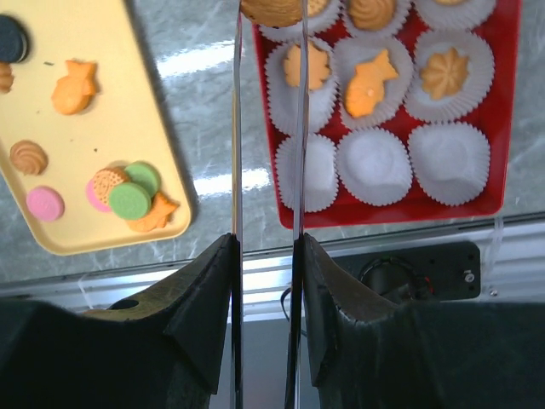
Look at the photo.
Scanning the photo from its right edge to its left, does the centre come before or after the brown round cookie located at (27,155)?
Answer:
Before
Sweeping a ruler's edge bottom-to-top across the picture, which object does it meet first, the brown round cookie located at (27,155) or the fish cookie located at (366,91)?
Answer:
The brown round cookie
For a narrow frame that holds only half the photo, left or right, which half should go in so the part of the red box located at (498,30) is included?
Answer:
Right
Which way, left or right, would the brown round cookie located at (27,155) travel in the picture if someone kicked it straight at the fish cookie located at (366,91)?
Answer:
Right
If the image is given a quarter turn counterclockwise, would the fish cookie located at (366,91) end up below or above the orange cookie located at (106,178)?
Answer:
Above
